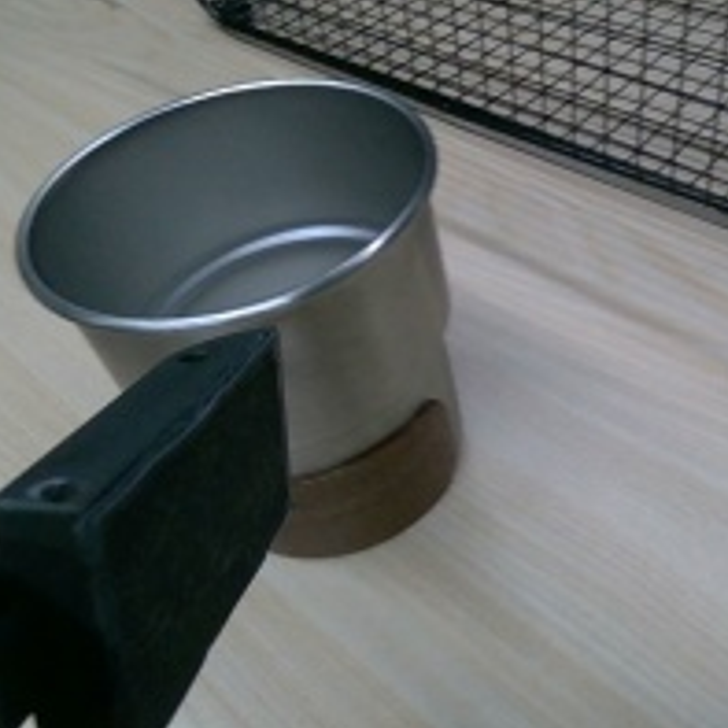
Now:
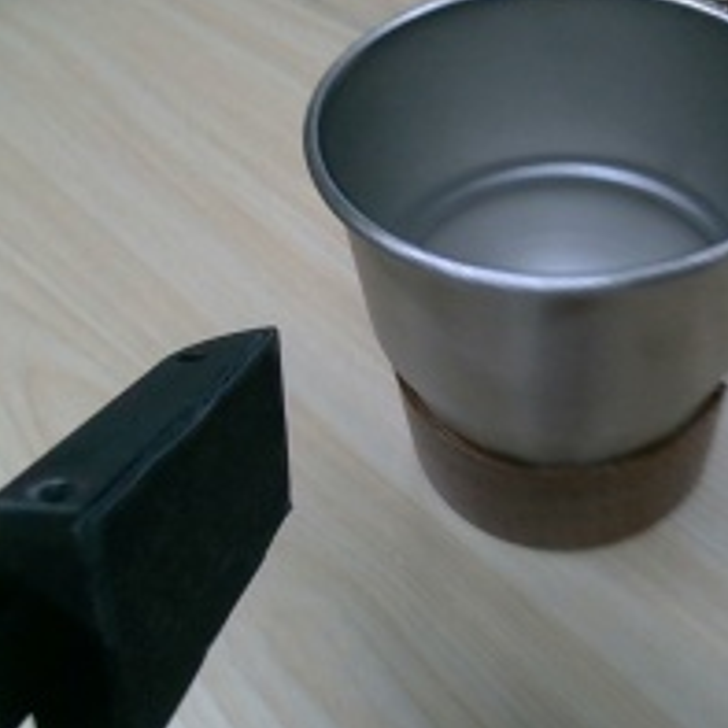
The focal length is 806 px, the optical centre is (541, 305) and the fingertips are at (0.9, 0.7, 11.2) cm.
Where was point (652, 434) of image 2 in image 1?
[377, 435]
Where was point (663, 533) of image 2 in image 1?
[408, 536]
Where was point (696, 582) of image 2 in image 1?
[433, 576]
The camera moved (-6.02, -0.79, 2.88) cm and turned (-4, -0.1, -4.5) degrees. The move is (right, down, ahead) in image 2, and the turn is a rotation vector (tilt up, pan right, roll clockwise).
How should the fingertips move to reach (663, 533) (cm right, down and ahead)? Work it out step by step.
In image 1: (408, 536)
Lens distortion: small
Corrected for the turn = (408, 536) rotated by (4, 0.1, 4.5) degrees = (396, 465)
Parallax in x = 396 − 663 = -267 px
Pixels from centre = 396 − 541 = -145 px
Depth = (focal length × move right − pixels from centre × move ahead) / parallax = (806 × (-6.02) − (-145) × 2.88) / (-267) = (-4852.12 − (-417.6)) / (-267) = -4434.52 / (-267) = 16.6 cm
Right of the camera = (x − centre x) × depth / focal length = (663 − 541) × 16.6 / 806 = 2.5 cm
Down from the camera = (y − centre y) × depth / focal length = (533 − 305) × 16.6 / 806 = 4.7 cm
Offset = (right, down, depth) − fingertips = (2.5, 4.7, 16.6) − (0.9, 0.7, 11.2) = (1.6, 4.0, 5.4) cm
Would the fingertips close on that exact spot? no
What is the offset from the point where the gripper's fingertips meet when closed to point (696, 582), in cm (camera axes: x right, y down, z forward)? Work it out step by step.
In image 1: (433, 576)
Lens distortion: small
Corrected for the turn = (433, 576) rotated by (4, 0.1, 4.5) degrees = (418, 506)
Parallax in x = 418 − 696 = -278 px
Pixels from centre = 418 − 541 = -123 px
Depth = (focal length × move right − pixels from centre × move ahead) / parallax = (806 × (-6.02) − (-123) × 2.88) / (-278) = (-4852.12 − (-354.24)) / (-278) = -4497.88 / (-278) = 16.2 cm
Right of the camera = (x − centre x) × depth / focal length = (696 − 541) × 16.2 / 806 = 3.1 cm
Down from the camera = (y − centre y) × depth / focal length = (582 − 305) × 16.2 / 806 = 5.6 cm
Offset = (right, down, depth) − fingertips = (3.1, 5.6, 16.2) − (0.9, 0.7, 11.2) = (2.2, 4.9, 5.0) cm
Would the fingertips close on that exact spot? no
